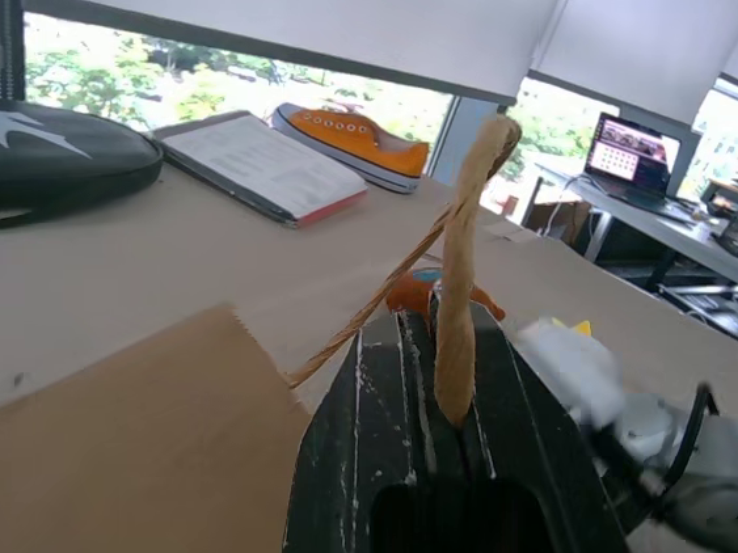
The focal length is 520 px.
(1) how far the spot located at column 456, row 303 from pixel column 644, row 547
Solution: That's roughly 31 centimetres.
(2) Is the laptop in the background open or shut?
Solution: The laptop is open with its screen lit.
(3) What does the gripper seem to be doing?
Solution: holding a brown paper bag by its twisted handle
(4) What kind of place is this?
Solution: an indoor room with desks by windows
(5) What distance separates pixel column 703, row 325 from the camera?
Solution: Close to 67 centimetres.
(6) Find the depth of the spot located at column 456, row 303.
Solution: It's roughly 7 centimetres from the lens.
